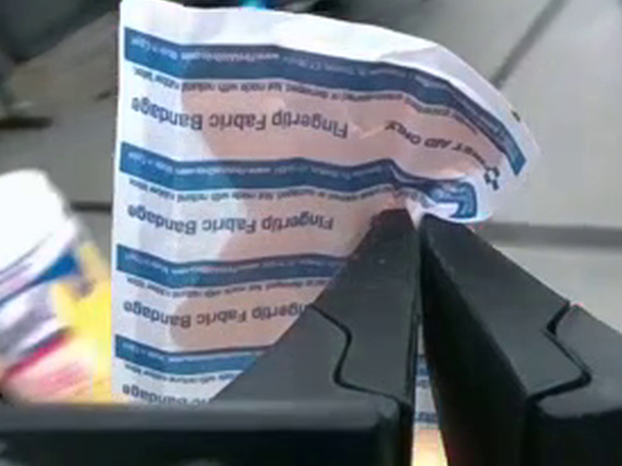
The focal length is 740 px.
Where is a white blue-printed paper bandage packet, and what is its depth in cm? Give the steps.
Pixel: (307, 121)
Opposite edges: (114, 196), (491, 210)
Apparent size = sqrt((491 - 114)^2 + (210 - 196)^2) = 377 px
Actual size: about 5.5 cm
Distance = focal length * actual size / apparent size = 740 * 5.5 / 377 = 10.8 cm
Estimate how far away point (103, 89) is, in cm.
473.2
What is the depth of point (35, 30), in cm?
512.1
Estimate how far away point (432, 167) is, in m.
0.109
